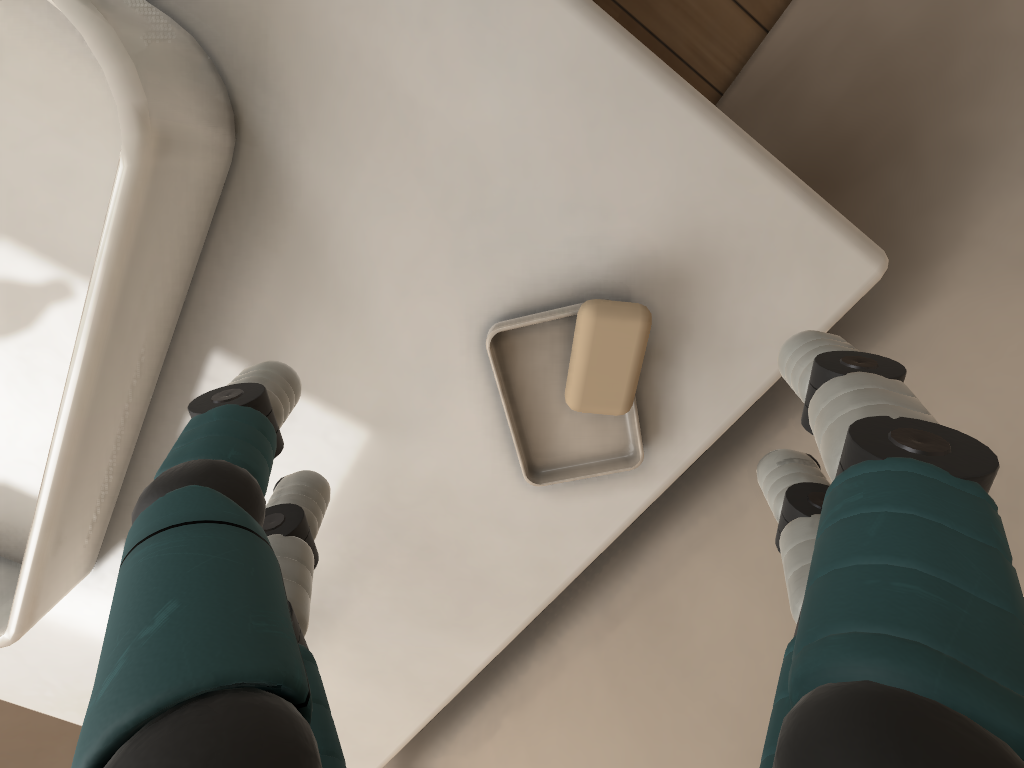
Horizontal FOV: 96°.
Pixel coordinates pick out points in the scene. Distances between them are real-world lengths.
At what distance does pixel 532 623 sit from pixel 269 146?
536mm

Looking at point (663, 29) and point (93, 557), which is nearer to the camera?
point (93, 557)

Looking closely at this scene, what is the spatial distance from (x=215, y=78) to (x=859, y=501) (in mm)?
333

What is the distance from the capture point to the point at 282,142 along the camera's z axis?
266mm

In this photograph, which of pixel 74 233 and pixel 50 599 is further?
pixel 50 599

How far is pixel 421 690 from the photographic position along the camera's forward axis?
49.2 cm

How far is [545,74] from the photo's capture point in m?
0.248

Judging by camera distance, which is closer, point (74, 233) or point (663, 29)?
point (74, 233)

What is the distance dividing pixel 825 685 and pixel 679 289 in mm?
281

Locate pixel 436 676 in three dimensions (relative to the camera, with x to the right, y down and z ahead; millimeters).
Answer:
(-79, 307, 480)

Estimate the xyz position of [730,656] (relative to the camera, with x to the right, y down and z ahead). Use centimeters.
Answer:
(14.8, 18.4, 31.0)

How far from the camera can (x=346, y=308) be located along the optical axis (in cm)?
30.9

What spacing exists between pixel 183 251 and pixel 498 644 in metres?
0.426

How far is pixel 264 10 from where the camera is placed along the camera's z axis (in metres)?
0.240

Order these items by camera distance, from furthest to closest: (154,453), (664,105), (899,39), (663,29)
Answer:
(663,29) > (899,39) > (154,453) > (664,105)

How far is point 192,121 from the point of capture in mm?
230

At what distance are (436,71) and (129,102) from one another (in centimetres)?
14.3

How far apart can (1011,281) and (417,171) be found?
1.200ft

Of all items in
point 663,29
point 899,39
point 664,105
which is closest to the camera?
point 664,105

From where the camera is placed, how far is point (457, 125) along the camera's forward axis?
0.853ft

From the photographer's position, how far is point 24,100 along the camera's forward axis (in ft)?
0.854

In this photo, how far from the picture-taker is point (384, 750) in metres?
0.545

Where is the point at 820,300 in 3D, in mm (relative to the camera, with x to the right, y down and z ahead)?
(201, -54, 298)
